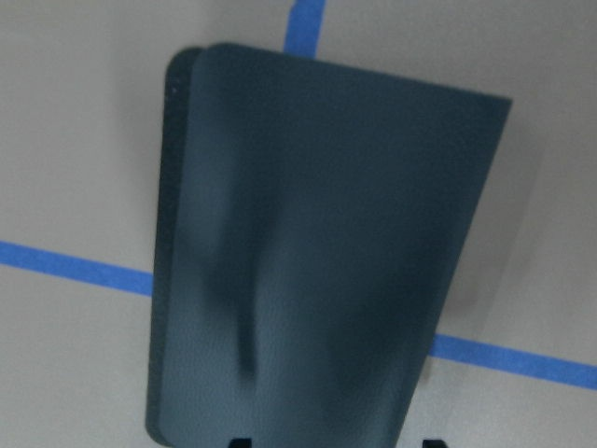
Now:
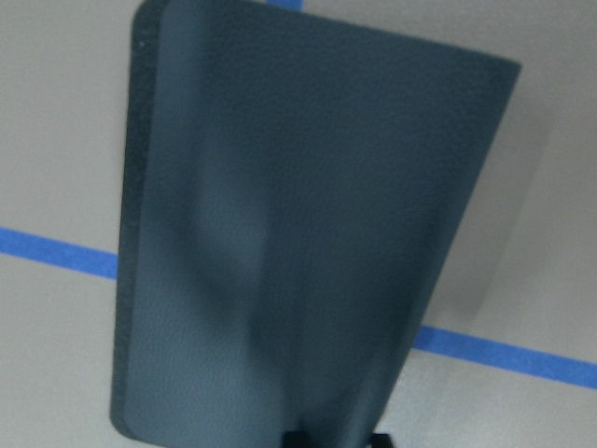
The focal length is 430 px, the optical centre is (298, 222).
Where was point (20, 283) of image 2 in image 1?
[62, 303]
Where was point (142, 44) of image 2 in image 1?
[174, 90]
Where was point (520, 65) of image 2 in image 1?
[511, 101]
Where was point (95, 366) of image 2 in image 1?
[131, 378]
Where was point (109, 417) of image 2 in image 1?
[144, 426]
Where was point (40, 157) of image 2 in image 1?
[82, 189]
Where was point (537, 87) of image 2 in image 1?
[529, 117]
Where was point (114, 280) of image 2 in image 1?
[149, 298]
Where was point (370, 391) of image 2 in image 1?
[386, 396]
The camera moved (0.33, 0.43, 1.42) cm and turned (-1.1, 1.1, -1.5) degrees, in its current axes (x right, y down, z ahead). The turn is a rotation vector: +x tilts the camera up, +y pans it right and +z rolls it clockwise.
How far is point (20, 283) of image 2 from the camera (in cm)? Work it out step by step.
In image 1: (62, 303)
Lens distortion: small
Without the rotation = (62, 303) rotated by (1.1, -1.1, 1.5) degrees = (50, 289)
Shift in x = 50 - 20 = 30 px
Pixels from centre = 50 - 298 = -248 px
Depth = (focal length * move right - pixels from centre * move ahead) / shift = (430 * 0.33 - (-248) * 1.42) / 30 = (141.9 - (-352.16)) / 30 = 494.06 / 30 = 16.5 cm
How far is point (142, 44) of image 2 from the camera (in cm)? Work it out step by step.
In image 1: (174, 90)
Lens distortion: small
Without the rotation = (174, 90) rotated by (1.1, -1.1, 1.5) degrees = (168, 77)
Shift in y = 77 - 44 = 33 px
Pixels from centre = 77 - 222 = -145 px
Depth = (focal length * move down - pixels from centre * move ahead) / shift = (430 * 0.43 - (-145) * 1.42) / 33 = (184.9 - (-205.9)) / 33 = 390.8 / 33 = 11.8 cm
